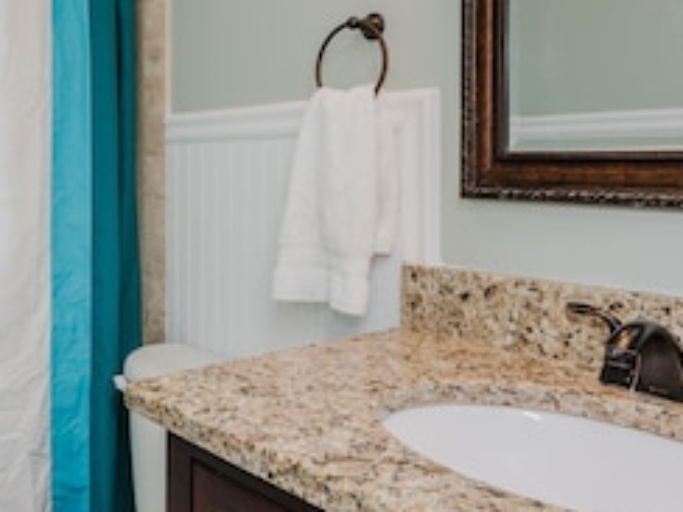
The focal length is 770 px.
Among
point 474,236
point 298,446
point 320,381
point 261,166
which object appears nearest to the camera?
point 298,446

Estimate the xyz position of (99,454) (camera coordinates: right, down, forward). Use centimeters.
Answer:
(-60, 49, 185)

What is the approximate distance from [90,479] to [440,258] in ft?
3.56

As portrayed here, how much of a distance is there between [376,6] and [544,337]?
24.1 inches

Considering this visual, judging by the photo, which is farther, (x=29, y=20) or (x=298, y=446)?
(x=29, y=20)

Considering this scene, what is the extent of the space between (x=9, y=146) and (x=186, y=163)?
41 centimetres

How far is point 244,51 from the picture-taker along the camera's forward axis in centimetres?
162

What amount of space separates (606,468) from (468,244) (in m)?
0.40

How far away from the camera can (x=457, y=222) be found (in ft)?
4.22

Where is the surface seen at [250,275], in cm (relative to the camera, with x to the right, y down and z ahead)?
(-20, 4, 164)

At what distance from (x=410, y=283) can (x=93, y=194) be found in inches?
34.3

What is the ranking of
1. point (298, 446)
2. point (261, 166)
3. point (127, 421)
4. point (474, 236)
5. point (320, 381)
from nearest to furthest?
point (298, 446), point (320, 381), point (474, 236), point (261, 166), point (127, 421)

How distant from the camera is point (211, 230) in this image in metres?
1.72

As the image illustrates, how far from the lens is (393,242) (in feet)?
4.43

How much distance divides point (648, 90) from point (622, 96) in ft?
0.10

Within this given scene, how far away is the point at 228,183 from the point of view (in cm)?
167

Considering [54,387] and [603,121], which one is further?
[54,387]

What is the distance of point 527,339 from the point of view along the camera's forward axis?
1189 millimetres

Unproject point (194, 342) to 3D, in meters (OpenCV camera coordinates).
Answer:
(-0.35, 0.20, 1.79)

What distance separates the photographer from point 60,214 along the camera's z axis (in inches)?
68.7

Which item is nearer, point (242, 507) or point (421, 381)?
point (242, 507)

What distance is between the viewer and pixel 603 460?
0.99 metres

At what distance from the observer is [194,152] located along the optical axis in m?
1.76
